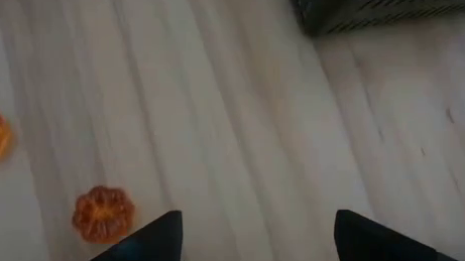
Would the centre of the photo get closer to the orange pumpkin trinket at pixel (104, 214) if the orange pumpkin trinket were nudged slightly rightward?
Yes.

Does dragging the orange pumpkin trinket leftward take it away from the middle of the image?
Yes.

